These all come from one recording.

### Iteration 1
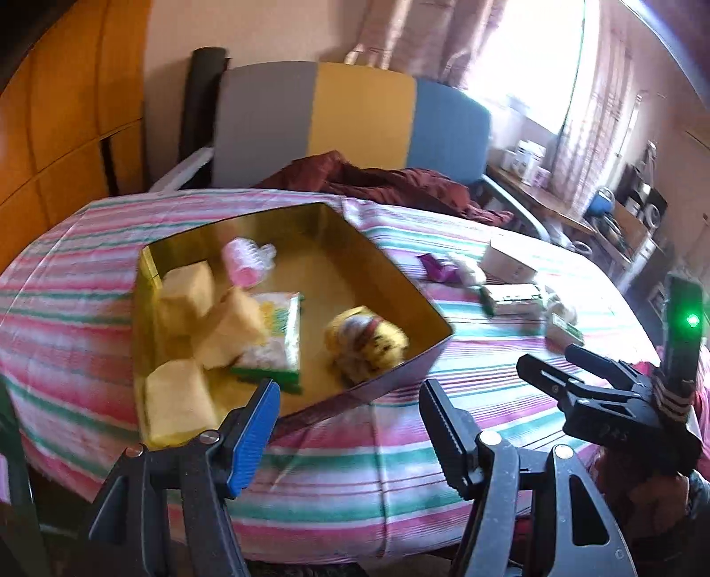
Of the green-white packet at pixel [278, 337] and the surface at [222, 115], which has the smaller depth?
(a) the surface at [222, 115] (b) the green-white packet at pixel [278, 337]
b
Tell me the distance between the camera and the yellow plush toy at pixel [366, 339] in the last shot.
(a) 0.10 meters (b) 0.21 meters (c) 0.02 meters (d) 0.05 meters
b

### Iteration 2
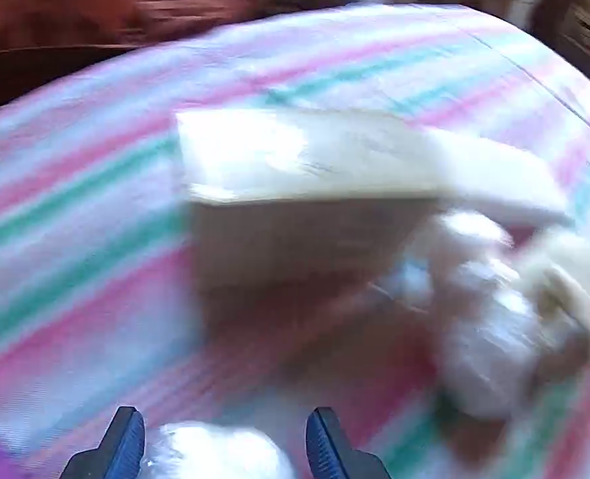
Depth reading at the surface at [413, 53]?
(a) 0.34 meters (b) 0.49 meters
a
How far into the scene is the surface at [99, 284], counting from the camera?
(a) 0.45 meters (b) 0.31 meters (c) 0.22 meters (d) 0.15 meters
d
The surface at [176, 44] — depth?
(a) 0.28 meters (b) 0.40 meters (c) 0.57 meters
a
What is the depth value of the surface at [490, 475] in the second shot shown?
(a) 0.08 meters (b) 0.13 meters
b
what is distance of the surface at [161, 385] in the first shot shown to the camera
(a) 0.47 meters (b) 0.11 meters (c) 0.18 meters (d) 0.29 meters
c
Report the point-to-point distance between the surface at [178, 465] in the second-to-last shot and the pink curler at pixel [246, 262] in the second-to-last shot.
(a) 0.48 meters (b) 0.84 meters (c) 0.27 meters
c
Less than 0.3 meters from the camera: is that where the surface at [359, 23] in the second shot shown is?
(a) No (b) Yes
a
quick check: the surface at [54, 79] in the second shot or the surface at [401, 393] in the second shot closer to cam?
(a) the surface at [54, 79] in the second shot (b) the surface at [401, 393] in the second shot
b
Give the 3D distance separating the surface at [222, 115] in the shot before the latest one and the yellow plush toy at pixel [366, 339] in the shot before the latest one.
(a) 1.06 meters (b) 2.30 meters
a
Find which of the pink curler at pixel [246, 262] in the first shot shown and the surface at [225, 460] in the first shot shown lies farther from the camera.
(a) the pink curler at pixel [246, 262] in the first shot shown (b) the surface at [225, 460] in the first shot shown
a
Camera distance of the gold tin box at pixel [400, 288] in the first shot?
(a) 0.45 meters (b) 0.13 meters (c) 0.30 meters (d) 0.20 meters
c
